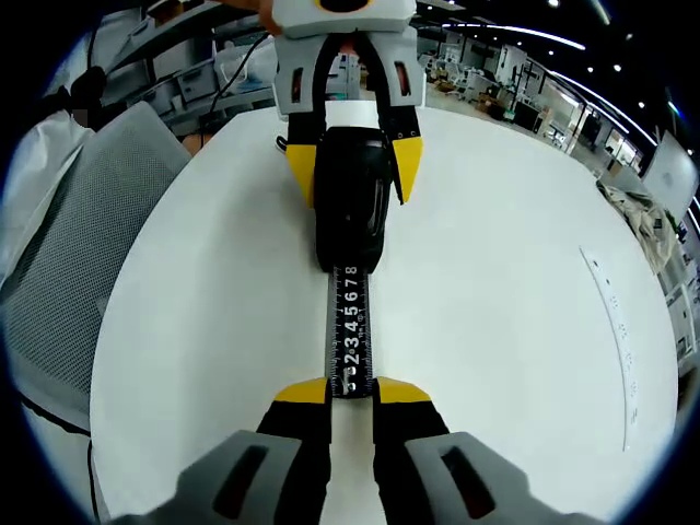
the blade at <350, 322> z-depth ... 133 mm
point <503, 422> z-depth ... 105 mm
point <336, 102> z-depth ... 425 mm
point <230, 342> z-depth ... 134 mm
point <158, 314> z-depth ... 140 mm
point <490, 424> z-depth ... 106 mm
